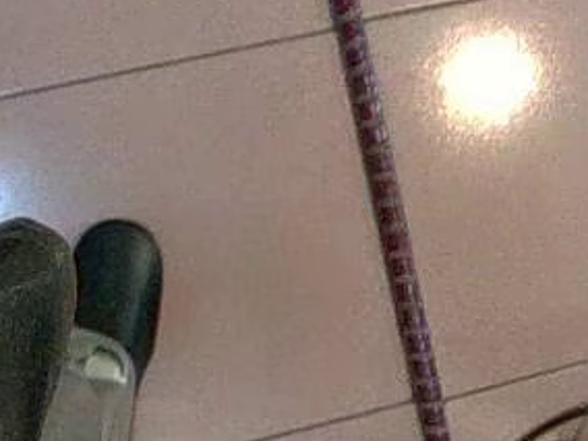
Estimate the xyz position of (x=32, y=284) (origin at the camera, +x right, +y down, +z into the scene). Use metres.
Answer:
(-0.028, 0.007, 0.086)

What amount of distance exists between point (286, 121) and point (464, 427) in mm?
288

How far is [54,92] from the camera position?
0.617 m

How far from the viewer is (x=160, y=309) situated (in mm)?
643

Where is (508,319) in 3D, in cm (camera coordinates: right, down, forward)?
(17.3, 8.0, 68.1)

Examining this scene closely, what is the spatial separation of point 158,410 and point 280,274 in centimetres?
14.5

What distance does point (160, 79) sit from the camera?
0.628 metres

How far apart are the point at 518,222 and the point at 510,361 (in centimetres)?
11.3

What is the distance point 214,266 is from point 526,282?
255 mm

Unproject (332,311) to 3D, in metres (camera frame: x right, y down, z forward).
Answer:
(0.029, 0.072, 0.662)

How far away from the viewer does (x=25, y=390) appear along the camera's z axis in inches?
3.32

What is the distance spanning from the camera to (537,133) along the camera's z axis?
67.5cm

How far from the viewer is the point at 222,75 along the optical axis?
0.635 meters

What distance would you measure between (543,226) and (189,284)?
290 millimetres

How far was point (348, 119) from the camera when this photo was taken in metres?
0.650

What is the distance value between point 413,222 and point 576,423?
0.218 meters

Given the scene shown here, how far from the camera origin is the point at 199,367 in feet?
2.139

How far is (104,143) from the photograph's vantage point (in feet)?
2.052
